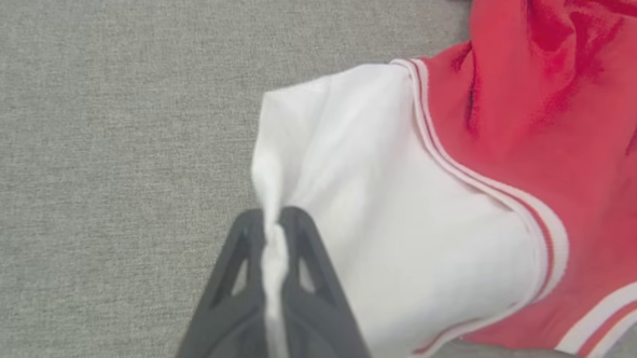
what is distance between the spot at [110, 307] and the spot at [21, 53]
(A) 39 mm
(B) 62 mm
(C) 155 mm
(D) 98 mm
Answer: C
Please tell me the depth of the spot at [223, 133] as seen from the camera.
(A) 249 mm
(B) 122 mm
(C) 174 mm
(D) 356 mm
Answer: A
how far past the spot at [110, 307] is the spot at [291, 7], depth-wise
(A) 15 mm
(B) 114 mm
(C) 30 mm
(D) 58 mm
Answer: B
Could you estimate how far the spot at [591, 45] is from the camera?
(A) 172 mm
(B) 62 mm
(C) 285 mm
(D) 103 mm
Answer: C
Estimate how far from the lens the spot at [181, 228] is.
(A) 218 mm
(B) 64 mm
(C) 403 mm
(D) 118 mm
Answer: A
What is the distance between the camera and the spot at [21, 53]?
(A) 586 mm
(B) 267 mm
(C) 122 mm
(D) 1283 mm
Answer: B
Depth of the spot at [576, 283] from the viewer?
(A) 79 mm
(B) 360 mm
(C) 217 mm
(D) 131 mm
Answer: C
